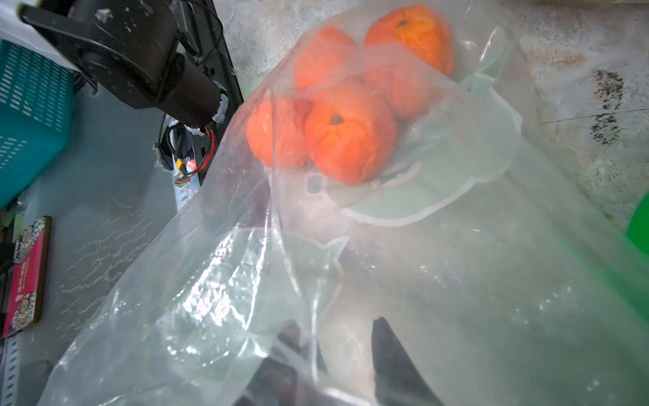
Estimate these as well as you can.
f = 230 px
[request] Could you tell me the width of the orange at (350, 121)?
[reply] 7 centimeters
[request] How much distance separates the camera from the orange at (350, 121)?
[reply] 18 centimeters
